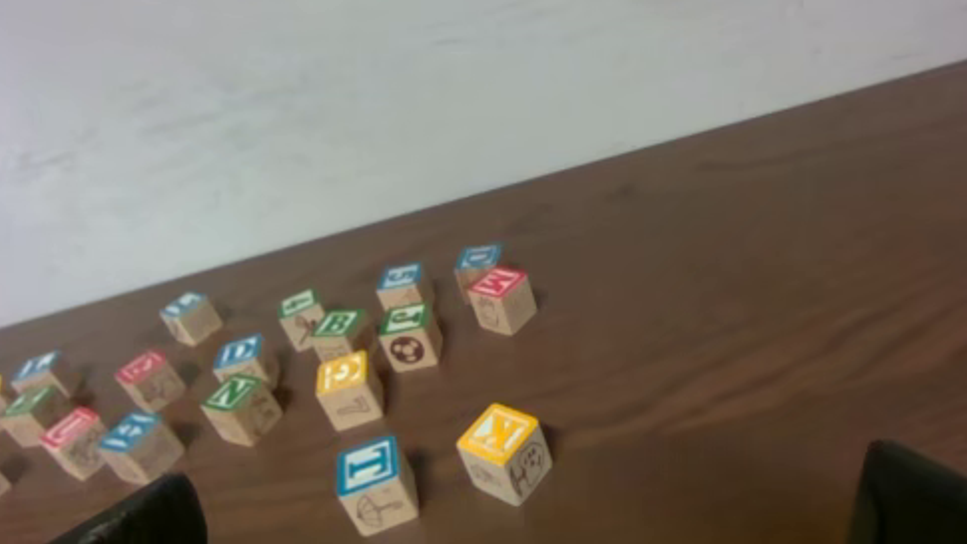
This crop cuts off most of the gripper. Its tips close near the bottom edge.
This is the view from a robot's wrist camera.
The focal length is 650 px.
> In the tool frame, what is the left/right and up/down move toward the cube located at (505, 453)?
left 0.003 meters, down 0.119 meters
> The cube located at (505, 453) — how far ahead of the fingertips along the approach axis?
0.160 meters
